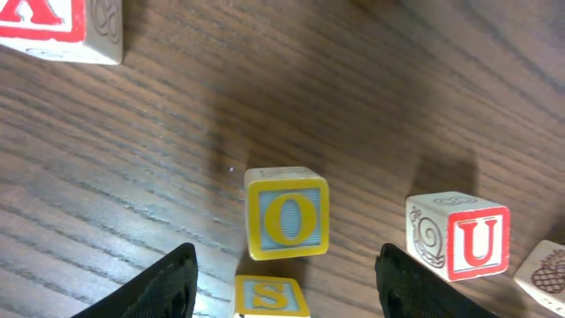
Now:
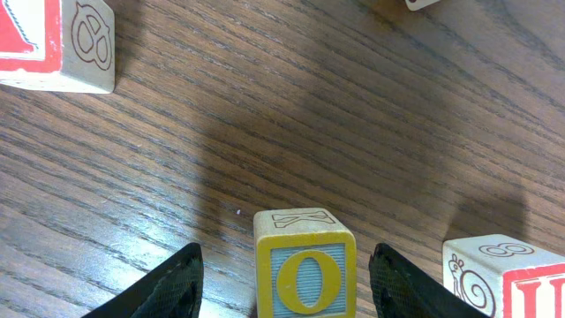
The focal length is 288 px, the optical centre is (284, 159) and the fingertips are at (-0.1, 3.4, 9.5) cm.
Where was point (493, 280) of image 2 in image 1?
[441, 222]
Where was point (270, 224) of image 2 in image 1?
[259, 175]
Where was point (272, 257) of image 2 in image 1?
[260, 199]
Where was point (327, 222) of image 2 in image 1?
[306, 173]
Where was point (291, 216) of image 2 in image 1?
[277, 170]
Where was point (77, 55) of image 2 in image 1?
[95, 28]
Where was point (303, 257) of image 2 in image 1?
[285, 199]
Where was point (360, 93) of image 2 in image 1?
[337, 68]
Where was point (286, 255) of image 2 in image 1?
[272, 197]
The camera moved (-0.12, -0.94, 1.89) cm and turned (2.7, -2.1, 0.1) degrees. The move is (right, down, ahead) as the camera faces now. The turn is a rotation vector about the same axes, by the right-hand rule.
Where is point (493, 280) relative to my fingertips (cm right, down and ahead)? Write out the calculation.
Match in image 1: (441, 222)
Lens distortion: small
Corrected for the turn = (441, 222) rotated by (-2.7, 2.1, -0.1) degrees = (457, 238)
Disparity in y = 238 − 280 = -42 px
Pixels from centre = 238 − 159 = 79 px
Depth = (focal length × move down − pixels from centre × move ahead) ÷ disparity = (288 × (-0.94) − 79 × 1.89) ÷ (-42) = (-270.72 − 149.31) ÷ (-42) = -420.03 ÷ (-42) = 10.0 cm
Right of the camera ≈ 7.4 cm
Down from the camera ≈ 4.3 cm
From the fingertips = (right, down, depth) − fingertips = (7.4, 4.3, 10.0) − (-0.1, 3.4, 9.5) = (7.5, 0.9, 0.5) cm
Between the fingers? no
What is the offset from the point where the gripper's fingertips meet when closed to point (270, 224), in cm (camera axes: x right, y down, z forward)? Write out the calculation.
Match in image 1: (259, 175)
Lens distortion: small
Corrected for the turn = (259, 175) rotated by (-2.7, 2.1, -0.1) degrees = (270, 189)
Disparity in y = 189 − 224 = -35 px
Pixels from centre = 189 − 159 = 30 px
Depth = (focal length × move down − pixels from centre × move ahead) ÷ disparity = (288 × (-0.94) − 30 × 1.89) ÷ (-35) = (-270.72 − 56.7) ÷ (-35) = -327.42 ÷ (-35) = 9.4 cm
Right of the camera = (x − centre x) × depth ÷ focal length = (270 − 284) × 9.4 ÷ 288 = -0.5 cm
Down from the camera = (y − centre y) × depth ÷ focal length = (224 − 159) × 9.4 ÷ 288 = 2.1 cm
From the fingertips = (right, down, depth) − fingertips = (-0.5, 2.1, 9.4) − (-0.1, 3.4, 9.5) = (-0.4, -1.3, -0.1) cm
Between the fingers? maybe
